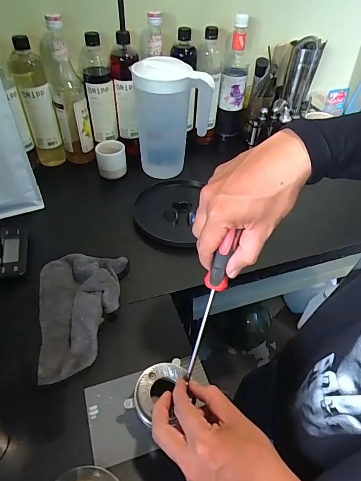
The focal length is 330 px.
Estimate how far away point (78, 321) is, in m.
0.50
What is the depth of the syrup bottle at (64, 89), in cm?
73.1
